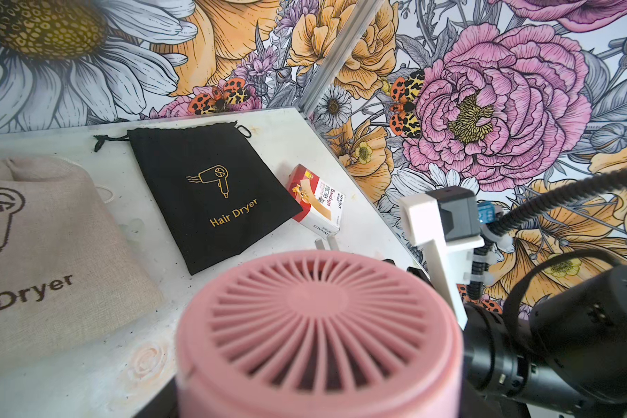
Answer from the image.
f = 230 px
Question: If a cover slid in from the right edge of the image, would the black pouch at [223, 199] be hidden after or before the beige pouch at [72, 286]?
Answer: before

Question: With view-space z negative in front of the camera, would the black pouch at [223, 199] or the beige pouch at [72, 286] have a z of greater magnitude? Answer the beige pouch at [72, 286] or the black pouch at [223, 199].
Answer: the black pouch

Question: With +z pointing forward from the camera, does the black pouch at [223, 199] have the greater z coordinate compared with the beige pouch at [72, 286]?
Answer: yes

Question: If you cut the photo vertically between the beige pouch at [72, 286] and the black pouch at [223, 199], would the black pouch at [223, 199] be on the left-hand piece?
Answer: no

